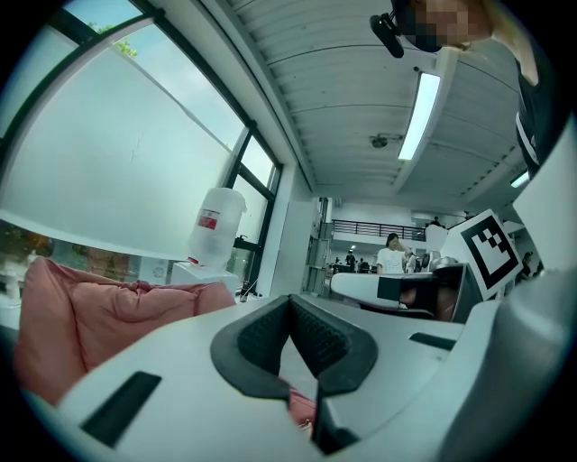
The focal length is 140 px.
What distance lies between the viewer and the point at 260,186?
6.192ft

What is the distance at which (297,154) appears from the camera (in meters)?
2.226

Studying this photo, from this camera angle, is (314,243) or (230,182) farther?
(314,243)

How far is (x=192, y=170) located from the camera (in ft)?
3.389

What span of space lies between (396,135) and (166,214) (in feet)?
9.652

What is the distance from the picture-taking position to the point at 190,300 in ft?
1.225

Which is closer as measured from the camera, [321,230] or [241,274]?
[241,274]

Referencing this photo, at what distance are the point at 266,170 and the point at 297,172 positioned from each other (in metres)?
0.603

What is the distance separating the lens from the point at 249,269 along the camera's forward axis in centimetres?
201.4

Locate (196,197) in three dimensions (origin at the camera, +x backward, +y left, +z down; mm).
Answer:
(-1122, 835, -288)

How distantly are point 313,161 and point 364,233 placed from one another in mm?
4251

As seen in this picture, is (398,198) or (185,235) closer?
(185,235)

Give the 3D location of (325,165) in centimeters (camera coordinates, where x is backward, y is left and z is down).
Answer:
(-266.6, -81.6, -131.6)

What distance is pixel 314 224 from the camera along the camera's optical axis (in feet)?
6.631

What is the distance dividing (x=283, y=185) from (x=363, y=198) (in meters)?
2.004

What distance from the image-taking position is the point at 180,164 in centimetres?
92.0

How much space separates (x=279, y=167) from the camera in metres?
2.363
